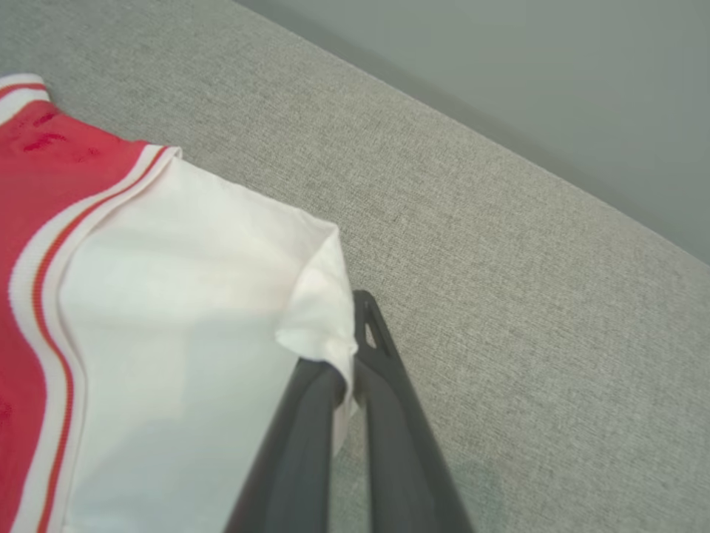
1. Give me the range from the camera to point (694, 112). In centimetres, please. Return JSON.
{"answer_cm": 31.5}
2. What depth would a depth sensor at the camera report for point (374, 91) in centimetres? Return JSON.
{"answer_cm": 20.0}
3. distance from camera to point (483, 112) in centimetres? Return JSON.
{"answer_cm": 41.8}
4. Looking at this photo, what's the depth of point (356, 225) in centimetres? Return JSON.
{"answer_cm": 16.8}
5. What depth would a depth sensor at the camera report for point (579, 433) in centimetres? Return JSON.
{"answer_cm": 16.4}
